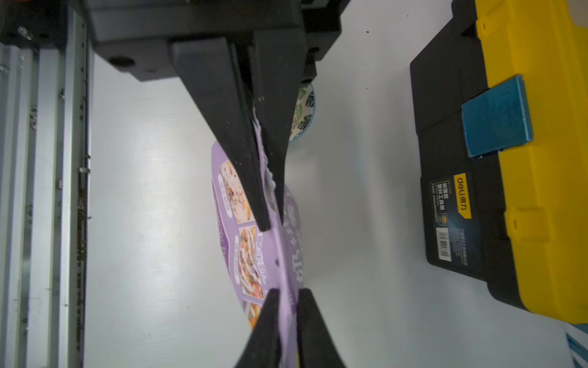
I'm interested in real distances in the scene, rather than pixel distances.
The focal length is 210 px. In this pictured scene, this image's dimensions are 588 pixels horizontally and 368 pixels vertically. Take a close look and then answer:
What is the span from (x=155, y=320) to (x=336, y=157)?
1.051 ft

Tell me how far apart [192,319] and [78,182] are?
22.3 cm

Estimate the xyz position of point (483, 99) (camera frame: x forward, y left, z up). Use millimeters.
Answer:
(232, -219, 85)

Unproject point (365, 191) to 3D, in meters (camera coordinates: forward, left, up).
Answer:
(0.329, -0.122, -0.015)

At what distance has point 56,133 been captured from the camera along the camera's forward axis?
0.27 meters

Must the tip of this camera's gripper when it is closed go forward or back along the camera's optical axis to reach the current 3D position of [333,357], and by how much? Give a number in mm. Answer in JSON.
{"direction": "back", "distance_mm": 36}

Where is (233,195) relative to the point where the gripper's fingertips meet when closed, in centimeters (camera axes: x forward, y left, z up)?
(4.4, 3.8, 4.2)

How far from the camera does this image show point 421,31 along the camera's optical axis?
398mm

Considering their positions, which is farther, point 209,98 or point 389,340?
point 389,340

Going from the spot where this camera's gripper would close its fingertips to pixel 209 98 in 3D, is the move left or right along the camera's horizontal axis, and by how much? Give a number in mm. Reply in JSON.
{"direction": "left", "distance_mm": 29}

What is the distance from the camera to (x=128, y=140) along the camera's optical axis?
0.28 m

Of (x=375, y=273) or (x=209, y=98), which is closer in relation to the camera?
(x=209, y=98)

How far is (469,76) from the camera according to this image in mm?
252

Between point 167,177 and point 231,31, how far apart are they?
0.866 feet

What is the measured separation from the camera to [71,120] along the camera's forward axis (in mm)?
273

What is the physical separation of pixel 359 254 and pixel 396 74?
0.30 meters

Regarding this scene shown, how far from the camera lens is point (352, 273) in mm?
305

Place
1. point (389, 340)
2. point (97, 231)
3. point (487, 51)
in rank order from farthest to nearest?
1. point (389, 340)
2. point (97, 231)
3. point (487, 51)

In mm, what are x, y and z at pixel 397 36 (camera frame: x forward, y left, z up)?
(386, -204, 251)

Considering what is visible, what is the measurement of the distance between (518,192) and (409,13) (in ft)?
1.22

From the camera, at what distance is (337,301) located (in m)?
0.30

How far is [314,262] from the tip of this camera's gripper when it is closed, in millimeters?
214

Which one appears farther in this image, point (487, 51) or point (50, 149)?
point (50, 149)

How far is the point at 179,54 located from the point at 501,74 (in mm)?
307

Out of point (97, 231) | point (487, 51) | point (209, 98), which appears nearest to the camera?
point (209, 98)

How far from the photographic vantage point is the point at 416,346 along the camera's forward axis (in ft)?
1.00

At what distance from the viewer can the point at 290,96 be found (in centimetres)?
8.2
